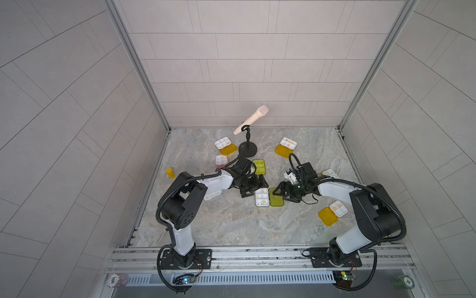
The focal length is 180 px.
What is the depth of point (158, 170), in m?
1.012
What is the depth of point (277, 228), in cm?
82.5
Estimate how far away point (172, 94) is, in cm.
108.1
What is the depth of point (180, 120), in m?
1.218
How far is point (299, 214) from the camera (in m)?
0.866
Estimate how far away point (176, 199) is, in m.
0.498
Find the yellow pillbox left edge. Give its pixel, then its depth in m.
(172, 173), 0.987 m
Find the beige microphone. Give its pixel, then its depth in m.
(263, 110), 0.873 m
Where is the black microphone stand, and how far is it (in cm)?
(248, 149), 109.9 cm
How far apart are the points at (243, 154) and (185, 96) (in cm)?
47.9
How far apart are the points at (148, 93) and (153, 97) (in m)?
0.038
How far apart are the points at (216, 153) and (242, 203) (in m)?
0.343
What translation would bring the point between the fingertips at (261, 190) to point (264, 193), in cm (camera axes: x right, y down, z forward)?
1.7, 2.1, 2.9
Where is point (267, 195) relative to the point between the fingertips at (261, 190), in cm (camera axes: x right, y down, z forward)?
3.2, 2.7, 1.6
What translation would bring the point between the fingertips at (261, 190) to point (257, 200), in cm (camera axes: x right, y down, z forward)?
-1.8, 4.8, 0.2
